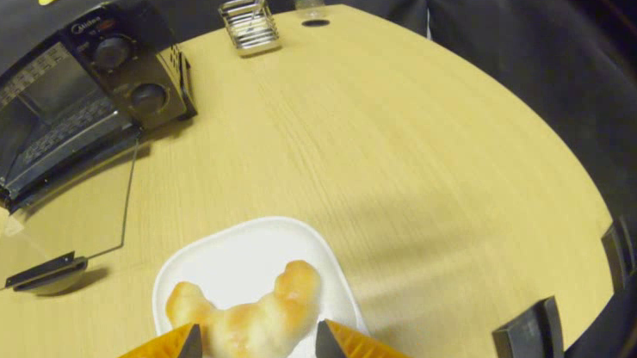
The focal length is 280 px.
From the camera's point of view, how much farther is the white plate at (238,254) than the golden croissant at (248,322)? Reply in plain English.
Close to 4.9 cm.

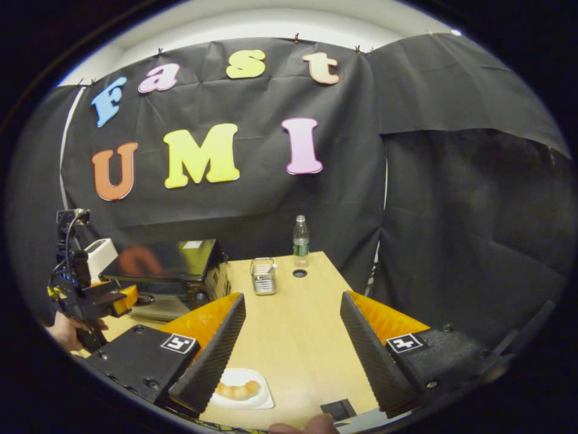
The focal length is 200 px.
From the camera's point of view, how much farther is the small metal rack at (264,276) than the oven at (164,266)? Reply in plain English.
Close to 17.9 cm.

